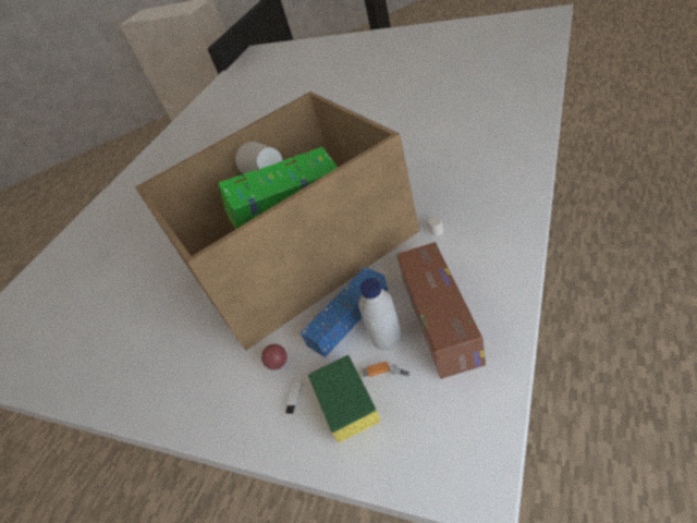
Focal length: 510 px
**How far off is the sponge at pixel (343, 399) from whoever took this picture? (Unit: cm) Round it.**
72 cm

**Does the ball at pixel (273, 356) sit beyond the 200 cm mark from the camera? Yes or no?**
no

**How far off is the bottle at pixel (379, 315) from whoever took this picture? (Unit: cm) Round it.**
75 cm

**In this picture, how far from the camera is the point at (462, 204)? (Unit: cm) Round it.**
102 cm

